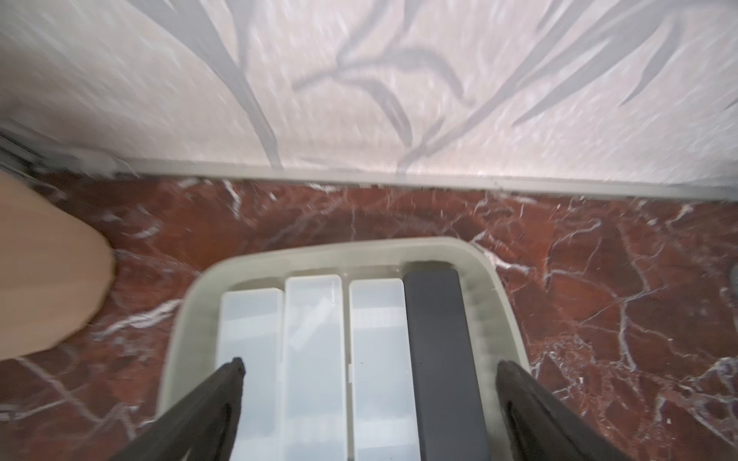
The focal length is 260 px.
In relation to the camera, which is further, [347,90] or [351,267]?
[351,267]

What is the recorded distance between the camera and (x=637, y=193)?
1.353ft

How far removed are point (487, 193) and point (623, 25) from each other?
21.2 cm

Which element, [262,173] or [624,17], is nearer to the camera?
[624,17]

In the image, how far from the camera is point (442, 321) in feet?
1.017

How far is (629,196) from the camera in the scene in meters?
0.408

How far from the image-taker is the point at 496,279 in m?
0.295

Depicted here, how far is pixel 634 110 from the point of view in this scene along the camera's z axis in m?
0.311

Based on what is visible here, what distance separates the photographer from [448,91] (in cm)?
29.7

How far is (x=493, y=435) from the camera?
0.896 ft

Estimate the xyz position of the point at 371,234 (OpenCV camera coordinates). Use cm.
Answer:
(0.6, 0.8, 37.2)

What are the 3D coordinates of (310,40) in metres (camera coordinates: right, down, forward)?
(-0.055, -0.171, 0.251)

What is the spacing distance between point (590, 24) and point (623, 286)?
0.317 m

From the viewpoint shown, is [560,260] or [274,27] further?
[560,260]

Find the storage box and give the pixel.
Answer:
(359, 245)

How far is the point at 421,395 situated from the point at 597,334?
0.816 feet

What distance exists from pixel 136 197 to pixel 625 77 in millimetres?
634

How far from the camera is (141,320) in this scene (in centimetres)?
32.3
